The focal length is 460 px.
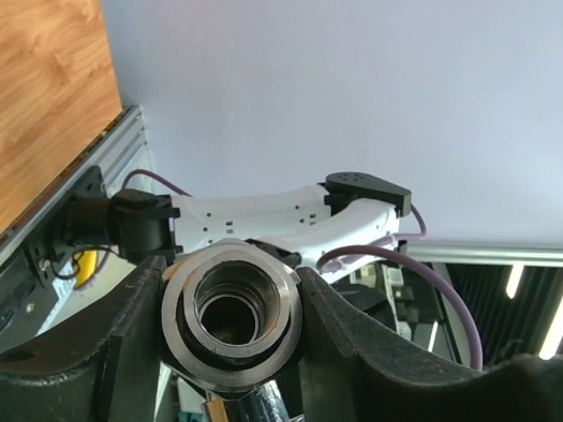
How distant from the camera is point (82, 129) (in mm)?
615

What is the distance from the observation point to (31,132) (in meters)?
0.50

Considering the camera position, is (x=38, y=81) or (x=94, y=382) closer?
(x=94, y=382)

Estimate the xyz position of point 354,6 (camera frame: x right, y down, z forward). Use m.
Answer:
(0.107, -0.308, 0.710)

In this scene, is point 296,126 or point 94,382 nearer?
point 94,382

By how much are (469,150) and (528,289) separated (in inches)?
136.15

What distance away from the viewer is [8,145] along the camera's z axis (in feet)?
1.50

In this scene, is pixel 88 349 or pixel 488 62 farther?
pixel 488 62

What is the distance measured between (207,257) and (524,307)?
168.07 inches

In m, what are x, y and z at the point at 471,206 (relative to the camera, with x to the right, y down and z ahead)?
(0.342, -0.009, 0.881)

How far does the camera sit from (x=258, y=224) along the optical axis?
556 millimetres

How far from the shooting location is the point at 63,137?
1.863ft

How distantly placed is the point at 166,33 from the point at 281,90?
21.2cm

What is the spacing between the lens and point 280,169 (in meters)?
0.87

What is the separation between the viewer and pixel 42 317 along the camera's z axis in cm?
51.7

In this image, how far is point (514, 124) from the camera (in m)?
0.79

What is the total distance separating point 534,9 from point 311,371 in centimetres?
76.3
